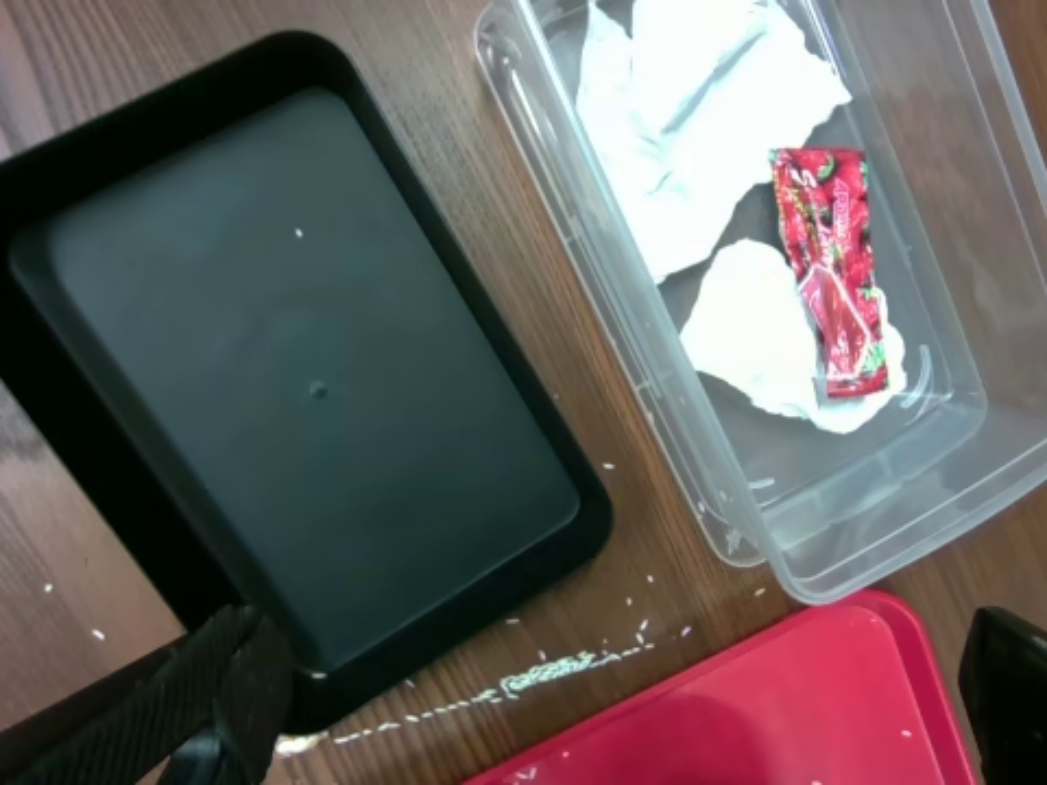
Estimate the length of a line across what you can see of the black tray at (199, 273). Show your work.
True size ~ 28.4 cm
Edge pixels: (104, 115), (431, 659)
Size in pixels = sqrt((431 - 104)**2 + (659 - 115)**2) = 635 px
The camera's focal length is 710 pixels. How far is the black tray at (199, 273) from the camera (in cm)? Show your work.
Depth = focal length * true size / size in pixels = 710 * 28.4 / 635 = 31.8 cm
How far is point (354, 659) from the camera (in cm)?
35.5
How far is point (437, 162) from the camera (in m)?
0.350
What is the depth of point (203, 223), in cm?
32.7
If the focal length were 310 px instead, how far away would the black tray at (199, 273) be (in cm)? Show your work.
Depth = focal length * true size / size in pixels = 310 * 28.4 / 635 = 13.9 cm
